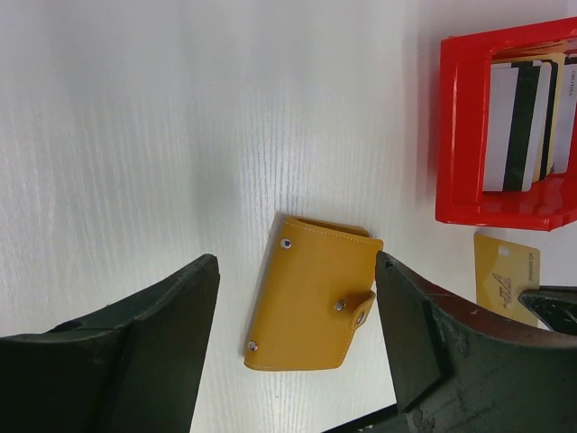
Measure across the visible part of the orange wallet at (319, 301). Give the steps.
Real size ~ 7.7 cm
Opposite edges: (262, 286), (367, 314)
Apparent size = sqrt((367 - 262)**2 + (314 - 286)**2) = 109 px
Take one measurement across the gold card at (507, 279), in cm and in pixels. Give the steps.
Real size ~ 5.0 cm
Opposite edges: (476, 277), (538, 281)
Apparent size = sqrt((538 - 476)**2 + (281 - 277)**2) = 62 px
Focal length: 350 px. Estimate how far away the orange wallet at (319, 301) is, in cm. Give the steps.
Distance = focal length * real size / apparent size = 350 * 7.7 / 109 = 24.7 cm
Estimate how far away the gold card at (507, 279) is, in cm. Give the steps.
Distance = focal length * real size / apparent size = 350 * 5.0 / 62 = 28.2 cm
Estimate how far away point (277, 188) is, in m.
0.22
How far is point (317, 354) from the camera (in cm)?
25.3
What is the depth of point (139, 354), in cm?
7.6
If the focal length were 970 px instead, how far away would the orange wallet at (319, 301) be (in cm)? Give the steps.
Distance = focal length * real size / apparent size = 970 * 7.7 / 109 = 68.5 cm
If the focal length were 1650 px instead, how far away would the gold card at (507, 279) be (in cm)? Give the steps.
Distance = focal length * real size / apparent size = 1650 * 5.0 / 62 = 133.1 cm
